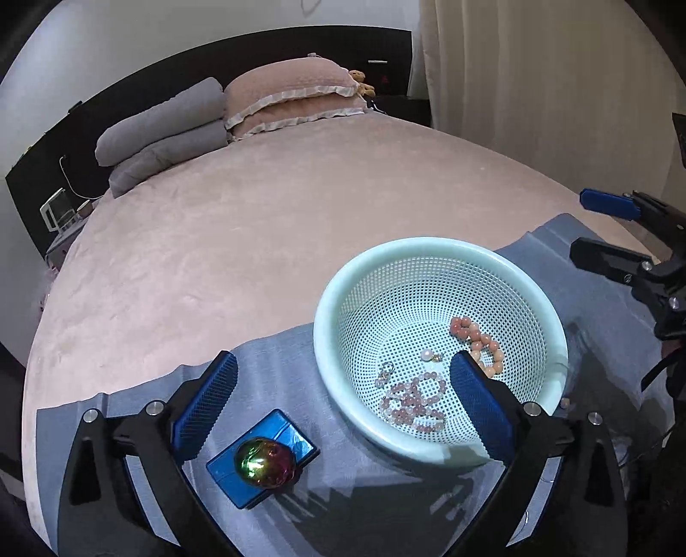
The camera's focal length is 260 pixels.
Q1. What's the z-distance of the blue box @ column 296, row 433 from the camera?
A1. About 7.2 in from the camera.

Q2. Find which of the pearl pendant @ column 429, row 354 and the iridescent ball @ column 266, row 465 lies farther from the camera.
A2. The more distant is the pearl pendant.

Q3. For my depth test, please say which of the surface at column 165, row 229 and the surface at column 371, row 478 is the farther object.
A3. It would be the surface at column 165, row 229.

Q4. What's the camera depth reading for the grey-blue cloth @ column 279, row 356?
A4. Close to 9.8 in.

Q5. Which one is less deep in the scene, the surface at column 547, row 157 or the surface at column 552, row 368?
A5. The surface at column 552, row 368 sits closer.

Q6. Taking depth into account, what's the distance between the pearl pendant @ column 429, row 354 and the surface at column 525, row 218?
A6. 14.0 in or so.

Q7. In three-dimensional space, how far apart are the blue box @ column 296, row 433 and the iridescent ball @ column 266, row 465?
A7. Just about 1.6 in.

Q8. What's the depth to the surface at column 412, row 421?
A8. Estimated at 7.7 in.

